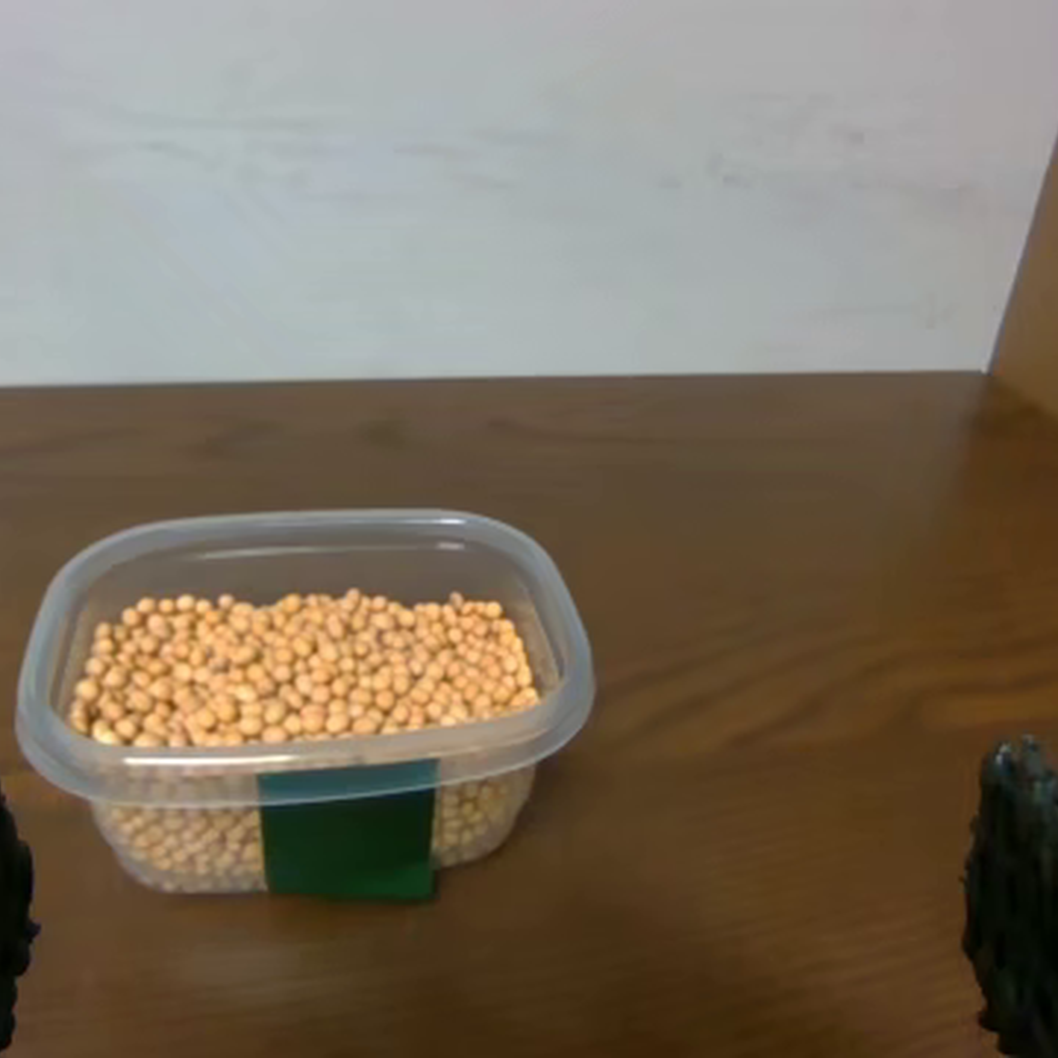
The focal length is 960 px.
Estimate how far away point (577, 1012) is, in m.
0.255
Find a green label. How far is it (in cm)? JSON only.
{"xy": [348, 841], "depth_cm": 25.7}
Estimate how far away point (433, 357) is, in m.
0.614
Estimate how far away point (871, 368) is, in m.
0.677
